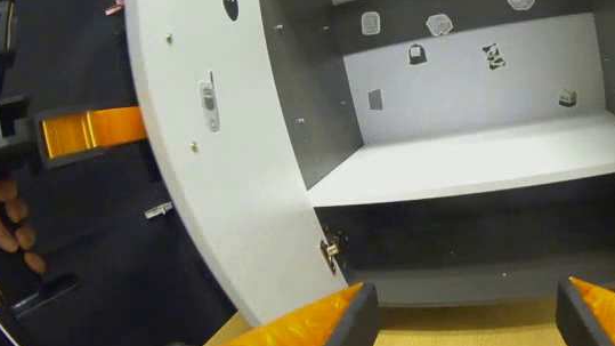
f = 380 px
the spot at [454, 266] depth value (cm)	57.2
the spot at [451, 153] z-depth (cm)	54.0
the spot at [516, 23] distance to camera (cm)	51.8
3D dist the spot at [516, 23] to the spot at [585, 34] (cm)	13.6
lens-to-spot at [604, 57] distance (cm)	43.6
point-to-point distance the spot at [604, 57]–the spot at [451, 153] (cm)	34.2
